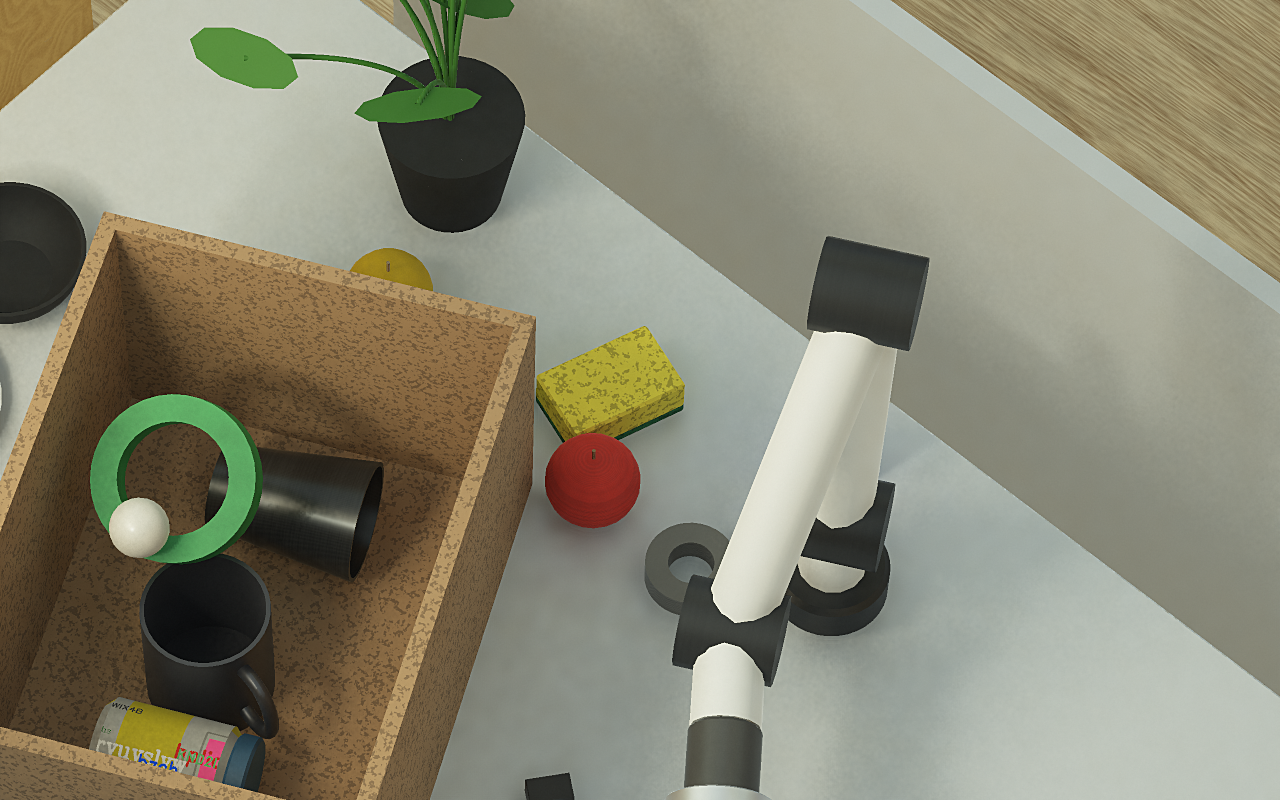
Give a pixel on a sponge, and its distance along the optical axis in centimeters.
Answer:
(611, 388), 385.8 centimeters

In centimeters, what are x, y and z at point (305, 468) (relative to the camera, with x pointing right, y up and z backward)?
(-22.7, -4.7, -376.3)

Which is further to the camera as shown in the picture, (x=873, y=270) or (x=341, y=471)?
(x=341, y=471)

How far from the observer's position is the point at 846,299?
3.514 meters

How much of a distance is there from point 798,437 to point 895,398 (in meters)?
0.737

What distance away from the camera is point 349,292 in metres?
3.681

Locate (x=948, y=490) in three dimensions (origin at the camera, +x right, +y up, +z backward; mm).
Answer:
(215, -63, -3862)

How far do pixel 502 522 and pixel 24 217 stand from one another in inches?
17.61

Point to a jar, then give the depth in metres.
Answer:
[180,743], 3.661 metres

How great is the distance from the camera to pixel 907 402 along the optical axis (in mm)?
4289

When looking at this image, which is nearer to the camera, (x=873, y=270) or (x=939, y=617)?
(x=873, y=270)

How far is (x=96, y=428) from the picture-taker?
12.424 ft

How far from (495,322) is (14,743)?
437mm

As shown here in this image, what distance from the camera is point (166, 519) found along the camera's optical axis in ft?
11.974

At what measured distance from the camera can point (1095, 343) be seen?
4.019 meters

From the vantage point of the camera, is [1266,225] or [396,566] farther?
[1266,225]

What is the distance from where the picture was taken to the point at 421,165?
387.8 centimetres

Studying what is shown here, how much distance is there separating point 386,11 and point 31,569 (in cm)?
125.6

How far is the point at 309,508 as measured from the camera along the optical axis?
3750 mm
